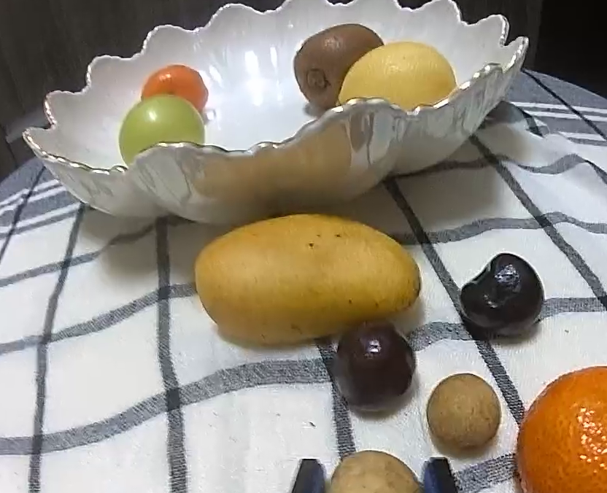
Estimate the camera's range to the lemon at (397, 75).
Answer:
21.5 cm
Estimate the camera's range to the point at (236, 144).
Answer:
27.2 cm
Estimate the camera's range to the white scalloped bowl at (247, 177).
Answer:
15.7 cm
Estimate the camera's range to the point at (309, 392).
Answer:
14.1 cm
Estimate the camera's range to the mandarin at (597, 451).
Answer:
7.9 cm
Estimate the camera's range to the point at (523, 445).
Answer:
9.8 cm
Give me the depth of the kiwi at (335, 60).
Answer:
24.9 cm
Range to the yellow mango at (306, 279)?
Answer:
14.0 cm
